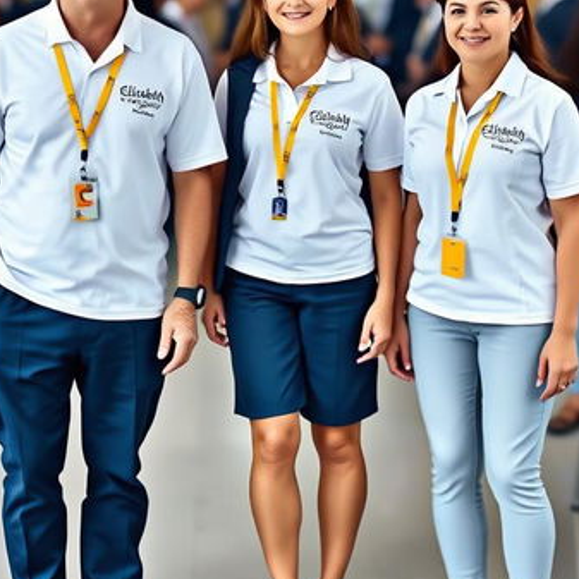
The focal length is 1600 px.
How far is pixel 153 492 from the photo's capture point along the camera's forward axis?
4.40 meters

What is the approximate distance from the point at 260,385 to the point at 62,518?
45 cm

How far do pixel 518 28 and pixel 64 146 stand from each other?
883mm

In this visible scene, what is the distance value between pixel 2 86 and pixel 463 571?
4.21 feet

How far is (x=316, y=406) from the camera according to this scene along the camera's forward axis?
311 centimetres

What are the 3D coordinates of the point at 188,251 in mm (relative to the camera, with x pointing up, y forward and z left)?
(69, 2926, 186)

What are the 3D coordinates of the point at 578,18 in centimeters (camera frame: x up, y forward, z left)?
(82, 487, -88)

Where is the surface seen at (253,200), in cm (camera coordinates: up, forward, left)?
(17, 301, 7)

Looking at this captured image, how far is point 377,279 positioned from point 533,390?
14.5 inches

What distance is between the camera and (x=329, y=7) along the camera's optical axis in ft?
9.89

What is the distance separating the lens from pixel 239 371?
3104 mm

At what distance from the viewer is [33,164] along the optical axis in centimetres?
278

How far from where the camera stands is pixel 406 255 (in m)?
3.11

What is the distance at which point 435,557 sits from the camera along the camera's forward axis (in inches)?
154

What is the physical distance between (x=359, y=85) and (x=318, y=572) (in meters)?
1.30

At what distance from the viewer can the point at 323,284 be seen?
3.03 m

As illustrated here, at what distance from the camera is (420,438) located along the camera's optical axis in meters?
5.01

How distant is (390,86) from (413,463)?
190 centimetres
